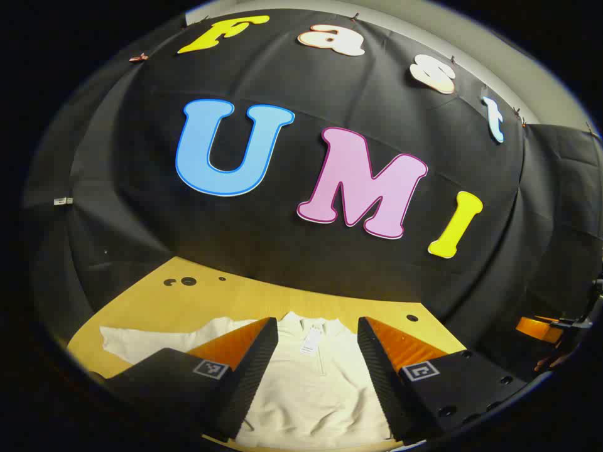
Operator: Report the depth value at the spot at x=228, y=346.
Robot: Around 100 millimetres.
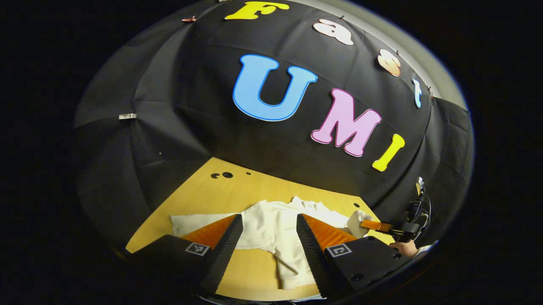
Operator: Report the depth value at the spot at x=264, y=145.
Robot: Around 681 millimetres.
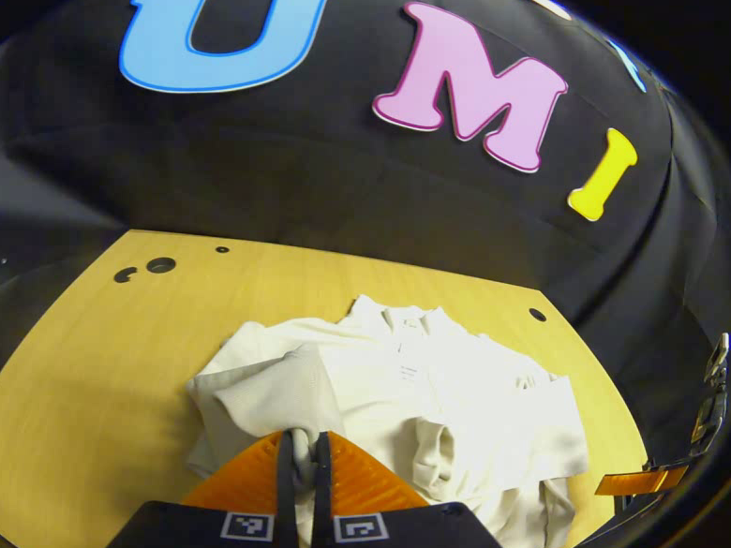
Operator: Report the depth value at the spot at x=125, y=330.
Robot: Around 308 millimetres.
